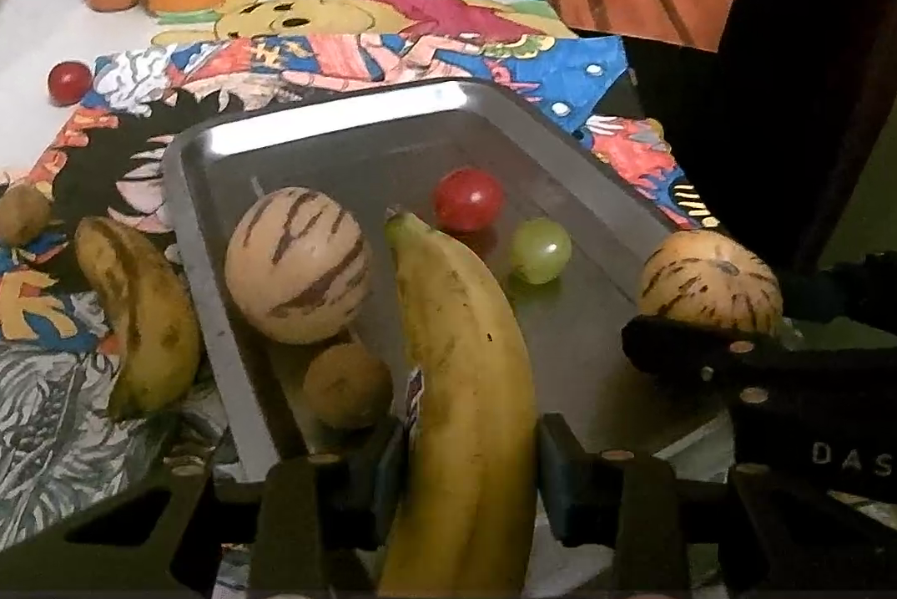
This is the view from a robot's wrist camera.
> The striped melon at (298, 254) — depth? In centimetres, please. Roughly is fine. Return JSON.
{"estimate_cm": 19}
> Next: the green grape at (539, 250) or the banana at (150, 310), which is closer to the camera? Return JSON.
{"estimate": "banana"}
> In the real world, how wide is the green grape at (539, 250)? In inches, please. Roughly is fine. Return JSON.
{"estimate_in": 1}
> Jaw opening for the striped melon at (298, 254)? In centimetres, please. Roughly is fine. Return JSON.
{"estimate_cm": 5}
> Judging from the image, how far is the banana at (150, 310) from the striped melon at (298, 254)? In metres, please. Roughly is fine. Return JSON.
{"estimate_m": 0.05}
